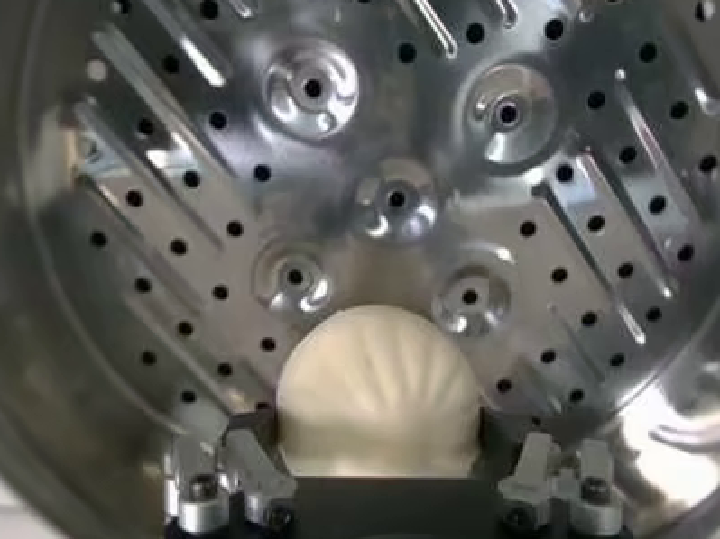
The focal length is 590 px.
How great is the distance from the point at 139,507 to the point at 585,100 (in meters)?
0.23

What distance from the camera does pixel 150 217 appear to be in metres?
0.23

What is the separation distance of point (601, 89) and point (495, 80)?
0.04 metres

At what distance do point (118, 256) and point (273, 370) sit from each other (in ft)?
0.26

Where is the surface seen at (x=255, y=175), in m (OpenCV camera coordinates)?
(-0.040, -0.035, 0.224)

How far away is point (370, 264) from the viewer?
0.769 feet

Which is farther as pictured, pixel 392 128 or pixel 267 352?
pixel 267 352

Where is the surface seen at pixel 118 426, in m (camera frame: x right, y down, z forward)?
(-0.097, 0.063, 0.233)

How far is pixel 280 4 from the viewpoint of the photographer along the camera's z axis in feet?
0.67

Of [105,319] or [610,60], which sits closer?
[610,60]

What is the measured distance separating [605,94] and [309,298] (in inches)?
5.32

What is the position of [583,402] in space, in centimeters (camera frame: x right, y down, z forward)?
(9.6, 5.8, 25.4)

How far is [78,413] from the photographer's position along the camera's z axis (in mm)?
219

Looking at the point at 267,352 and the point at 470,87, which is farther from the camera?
the point at 267,352

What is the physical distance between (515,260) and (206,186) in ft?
0.41

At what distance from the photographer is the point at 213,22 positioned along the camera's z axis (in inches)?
8.02

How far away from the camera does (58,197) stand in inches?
8.61

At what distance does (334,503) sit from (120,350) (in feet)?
0.43

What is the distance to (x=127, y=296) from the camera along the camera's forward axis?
0.774ft

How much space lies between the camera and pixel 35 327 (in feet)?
0.71

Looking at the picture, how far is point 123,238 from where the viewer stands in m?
0.23
